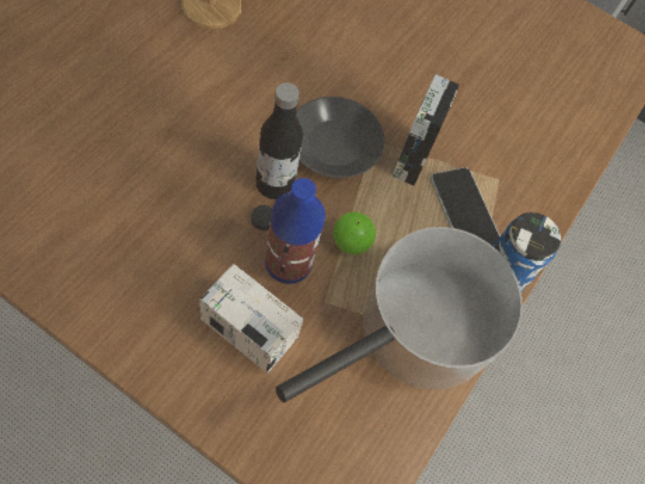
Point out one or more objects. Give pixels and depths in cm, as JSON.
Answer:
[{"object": "pot", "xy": [432, 313], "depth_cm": 109.0}, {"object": "bottle", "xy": [295, 233], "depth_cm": 94.7}, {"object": "jar", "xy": [529, 246], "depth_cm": 99.4}]

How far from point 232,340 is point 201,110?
399mm

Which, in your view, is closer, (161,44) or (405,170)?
(405,170)

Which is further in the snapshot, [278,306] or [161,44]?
[161,44]

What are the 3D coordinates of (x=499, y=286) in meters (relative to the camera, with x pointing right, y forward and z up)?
(0.252, 1.051, -0.064)

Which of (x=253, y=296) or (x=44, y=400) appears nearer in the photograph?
(x=253, y=296)

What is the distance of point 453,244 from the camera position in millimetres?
1062

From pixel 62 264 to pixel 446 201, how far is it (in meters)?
0.58

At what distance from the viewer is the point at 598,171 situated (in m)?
1.25

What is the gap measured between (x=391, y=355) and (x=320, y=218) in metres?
0.21

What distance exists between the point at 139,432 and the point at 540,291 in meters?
1.19

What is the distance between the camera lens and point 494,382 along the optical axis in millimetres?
2050

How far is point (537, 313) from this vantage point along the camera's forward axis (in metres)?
2.16

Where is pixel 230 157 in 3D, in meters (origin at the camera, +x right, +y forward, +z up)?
(-0.144, 1.168, 0.133)

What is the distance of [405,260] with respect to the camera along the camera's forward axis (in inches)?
43.20

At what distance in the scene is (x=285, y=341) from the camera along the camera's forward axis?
97.7 cm

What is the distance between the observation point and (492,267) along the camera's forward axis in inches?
41.21

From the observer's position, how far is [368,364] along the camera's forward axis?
3.440 ft
